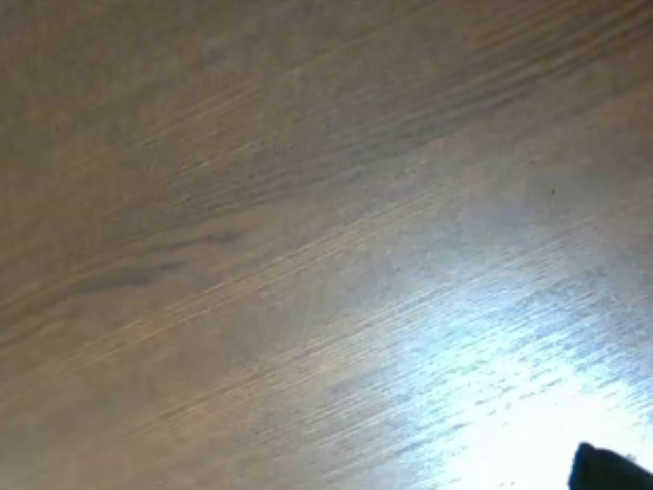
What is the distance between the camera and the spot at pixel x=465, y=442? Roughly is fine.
41 cm
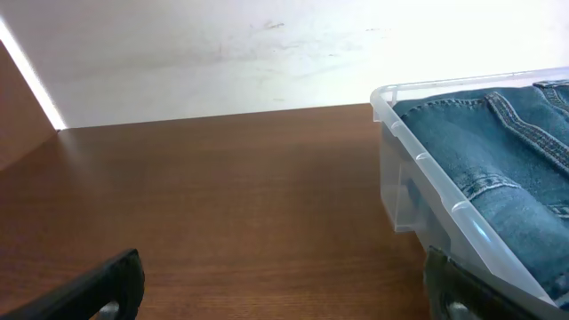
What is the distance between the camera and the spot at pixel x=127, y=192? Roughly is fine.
44 cm
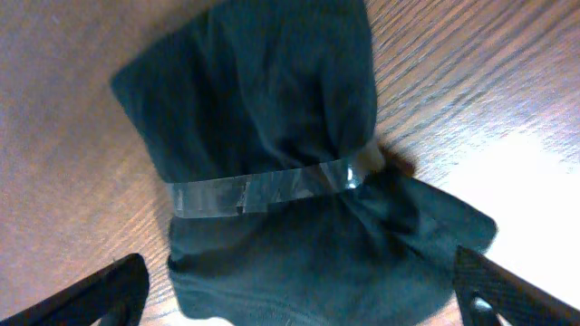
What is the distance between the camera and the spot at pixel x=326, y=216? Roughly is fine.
16 cm
